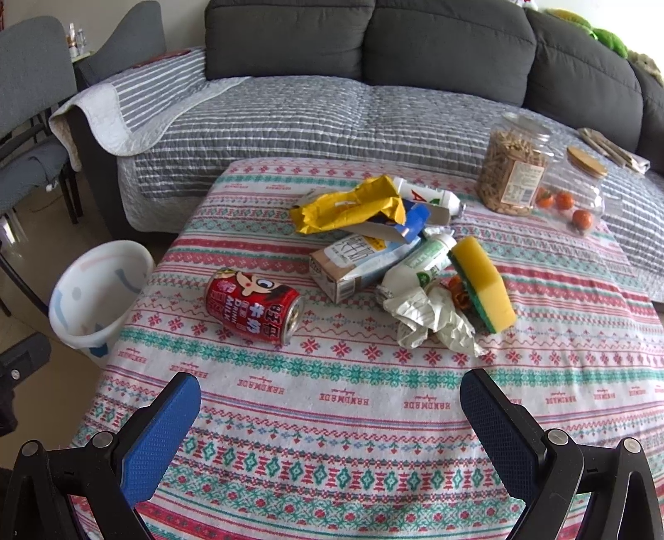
How long would the red milk can at pixel [253, 306] be if I held it up to a ruler? I need it in mm. Leave out the unit.
=> 99
Given the white bin at pixel [98, 299] and the white-green bottle at pixel [419, 266], return the one farther from the camera.
=> white bin
Which is closer to the camera if you compare the yellow wrapper at pixel [349, 206] and the yellow-green sponge at pixel [484, 285]?
=> yellow-green sponge
The grey carton at pixel [357, 266] and the patterned tablecloth at pixel [332, 399]: which one is nearer to the camera?
=> patterned tablecloth
The red milk can at pixel [253, 306] — how wide is it in reality? I need it in mm. Leave out the unit.
=> 61
